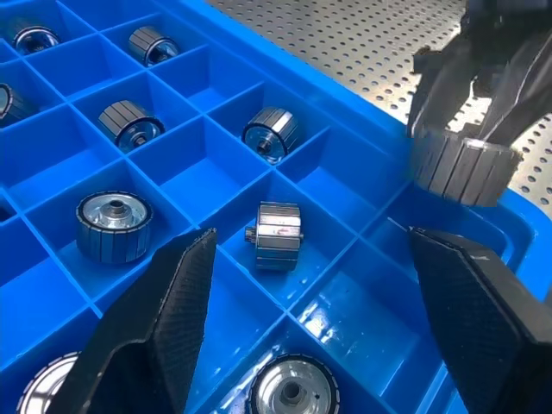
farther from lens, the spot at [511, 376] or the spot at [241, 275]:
The spot at [241, 275]
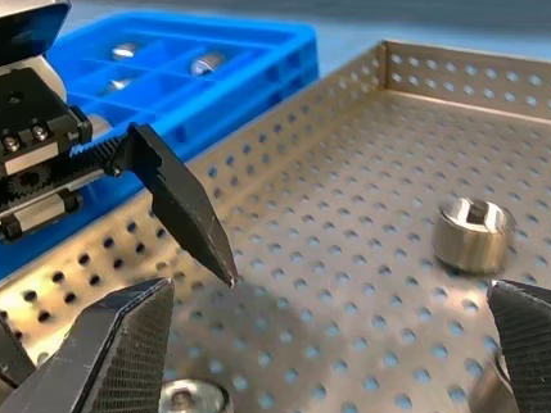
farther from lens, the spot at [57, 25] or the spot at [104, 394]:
The spot at [57, 25]
